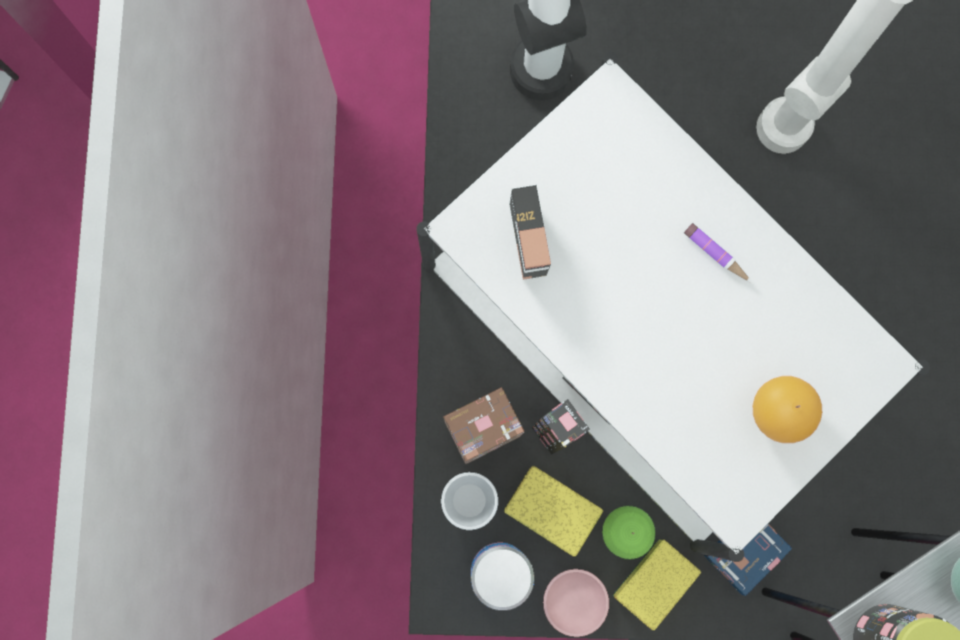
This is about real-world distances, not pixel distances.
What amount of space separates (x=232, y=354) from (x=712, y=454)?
63.5 centimetres

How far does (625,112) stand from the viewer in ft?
4.204

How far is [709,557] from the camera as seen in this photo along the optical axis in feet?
4.540

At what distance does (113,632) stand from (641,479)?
692 mm

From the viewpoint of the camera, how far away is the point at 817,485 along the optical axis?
1425 millimetres

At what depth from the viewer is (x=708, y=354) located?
1237 mm

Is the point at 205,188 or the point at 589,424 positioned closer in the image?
the point at 205,188

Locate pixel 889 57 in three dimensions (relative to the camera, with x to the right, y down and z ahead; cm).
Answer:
(56.8, -36.4, 152.0)

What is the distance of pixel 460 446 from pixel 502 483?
137mm

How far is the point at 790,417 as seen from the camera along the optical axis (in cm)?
116.0

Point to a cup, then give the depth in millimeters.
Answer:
[469,501], 1412 millimeters

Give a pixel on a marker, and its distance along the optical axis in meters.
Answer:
[715,251], 1.240 meters

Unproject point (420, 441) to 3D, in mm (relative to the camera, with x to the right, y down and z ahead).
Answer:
(-77, 158, 1427)

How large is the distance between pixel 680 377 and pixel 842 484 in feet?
1.137

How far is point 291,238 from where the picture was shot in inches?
74.49

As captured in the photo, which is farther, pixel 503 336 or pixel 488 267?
pixel 503 336

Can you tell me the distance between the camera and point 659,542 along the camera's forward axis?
138.7 centimetres

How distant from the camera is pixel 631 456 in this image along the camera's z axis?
1417 millimetres

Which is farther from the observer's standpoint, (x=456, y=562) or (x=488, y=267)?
(x=456, y=562)
